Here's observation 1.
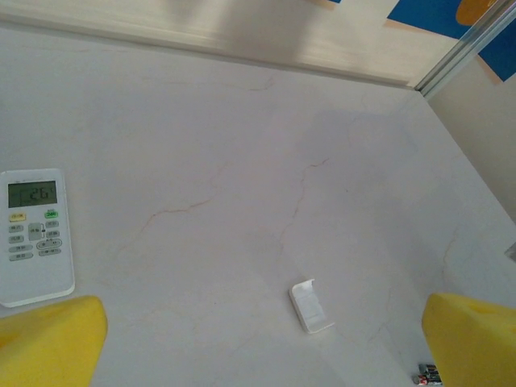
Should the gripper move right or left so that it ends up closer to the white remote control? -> Left.
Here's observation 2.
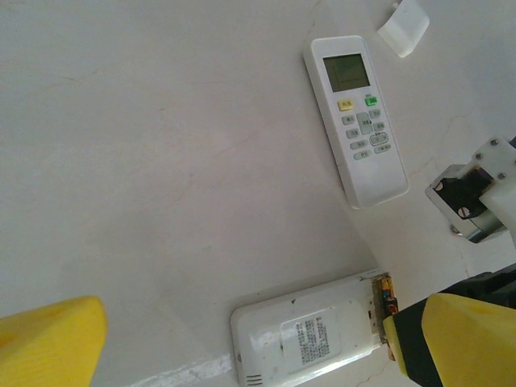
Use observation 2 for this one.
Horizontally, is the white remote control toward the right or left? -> Right.
